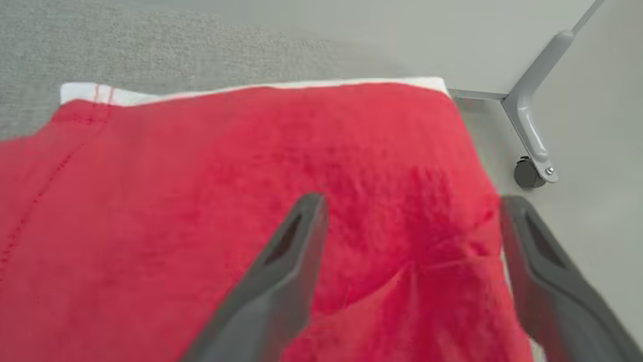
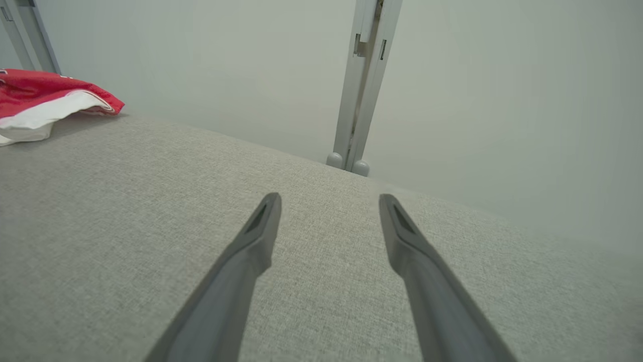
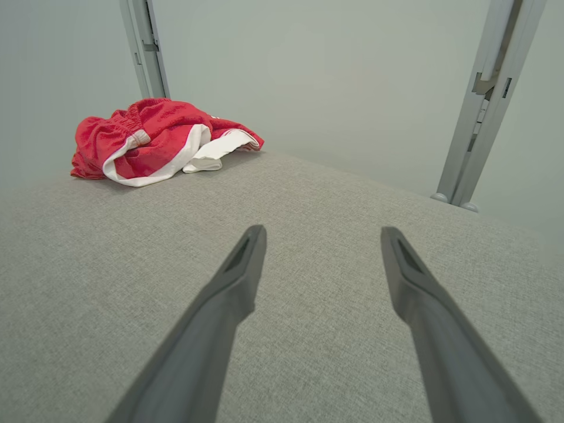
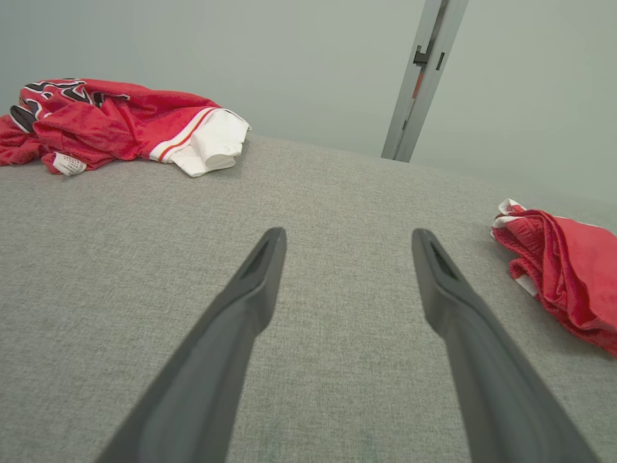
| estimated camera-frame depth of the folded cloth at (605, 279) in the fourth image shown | 22.0 centimeters |
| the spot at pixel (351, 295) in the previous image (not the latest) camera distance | 23.2 centimeters |
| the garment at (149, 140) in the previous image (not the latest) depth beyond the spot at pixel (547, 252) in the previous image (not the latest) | 14.2 centimeters |
